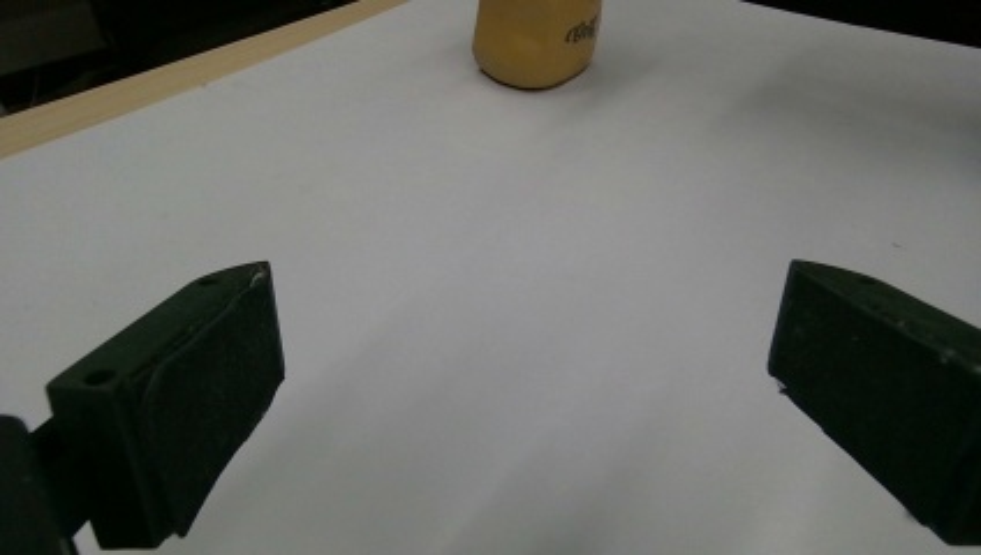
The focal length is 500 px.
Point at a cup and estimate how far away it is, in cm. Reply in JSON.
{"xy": [537, 42], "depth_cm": 29.4}
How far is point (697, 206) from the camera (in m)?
0.24
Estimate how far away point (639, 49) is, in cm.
36.9
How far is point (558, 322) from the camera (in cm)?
19.2
